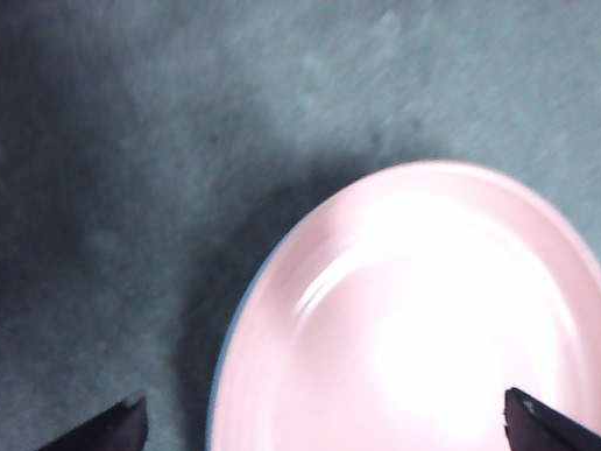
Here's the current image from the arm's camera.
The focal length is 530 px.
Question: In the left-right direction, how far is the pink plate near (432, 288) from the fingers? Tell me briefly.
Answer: Roughly 4.6 centimetres right.

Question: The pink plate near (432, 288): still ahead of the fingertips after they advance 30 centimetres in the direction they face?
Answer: No

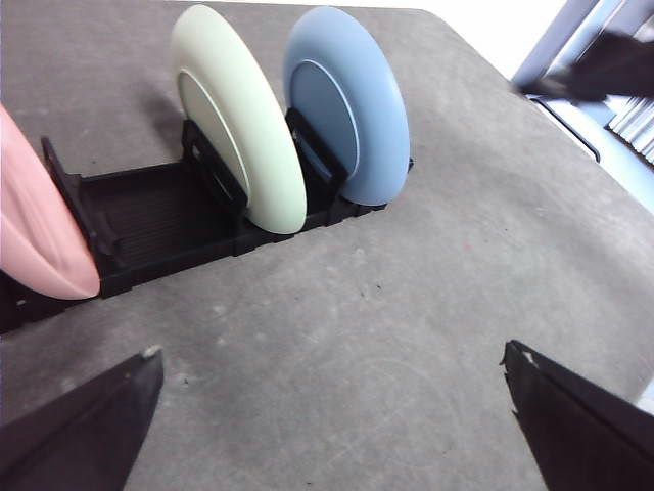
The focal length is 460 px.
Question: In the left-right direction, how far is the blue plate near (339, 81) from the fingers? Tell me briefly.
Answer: Roughly 0.3 centimetres right.

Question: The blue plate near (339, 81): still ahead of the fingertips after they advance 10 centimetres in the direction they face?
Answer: Yes

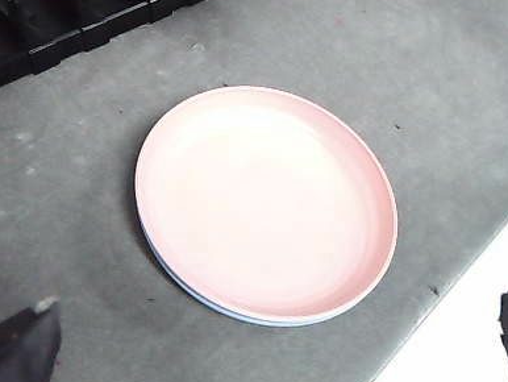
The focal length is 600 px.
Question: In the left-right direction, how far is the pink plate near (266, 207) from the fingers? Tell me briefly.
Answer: Roughly 1.3 centimetres left.

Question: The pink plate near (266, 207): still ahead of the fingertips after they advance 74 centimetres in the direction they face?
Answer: No

